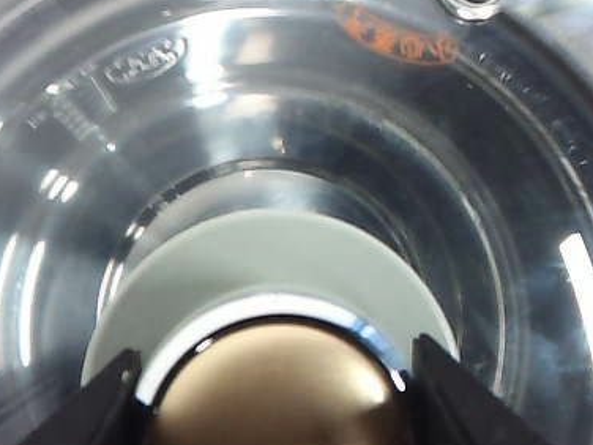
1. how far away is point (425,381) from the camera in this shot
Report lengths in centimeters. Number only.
11.1
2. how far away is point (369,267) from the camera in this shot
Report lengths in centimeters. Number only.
13.4
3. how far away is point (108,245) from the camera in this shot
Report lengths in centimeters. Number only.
27.3
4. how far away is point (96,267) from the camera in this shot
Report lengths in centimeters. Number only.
27.2
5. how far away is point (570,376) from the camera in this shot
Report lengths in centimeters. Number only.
22.8
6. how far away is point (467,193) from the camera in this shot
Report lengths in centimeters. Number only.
27.0
